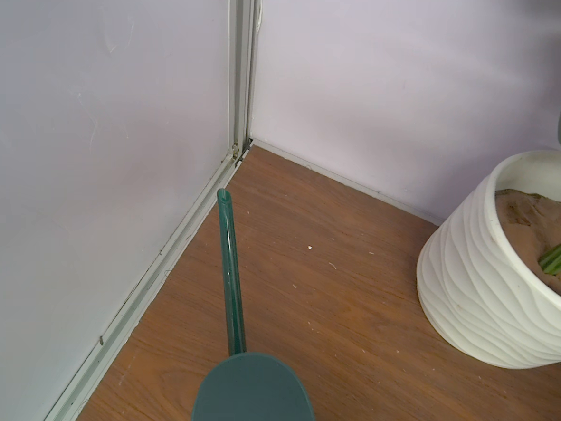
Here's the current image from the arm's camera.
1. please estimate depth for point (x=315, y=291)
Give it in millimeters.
About 461 mm
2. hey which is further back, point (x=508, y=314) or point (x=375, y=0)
Point (x=375, y=0)
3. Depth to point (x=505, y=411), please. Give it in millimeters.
About 411 mm
